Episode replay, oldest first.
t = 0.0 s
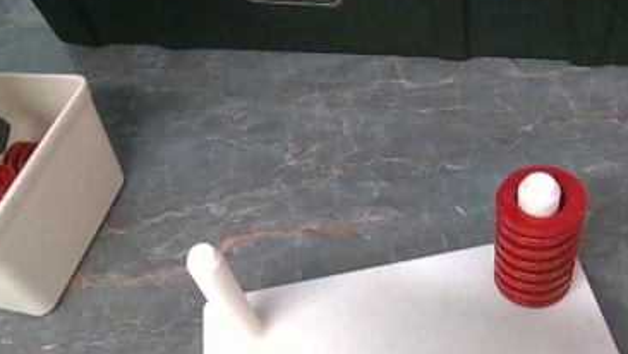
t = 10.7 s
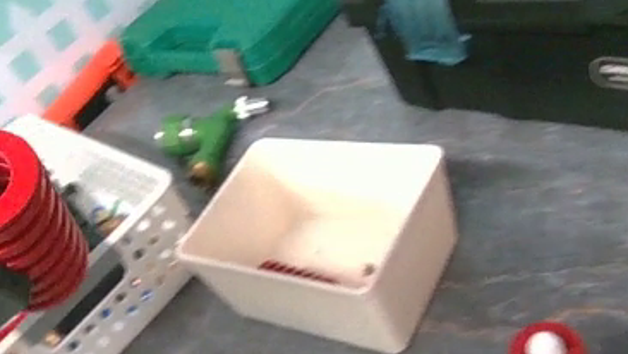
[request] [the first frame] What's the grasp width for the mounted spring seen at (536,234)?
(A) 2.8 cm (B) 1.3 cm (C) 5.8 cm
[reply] (A) 2.8 cm
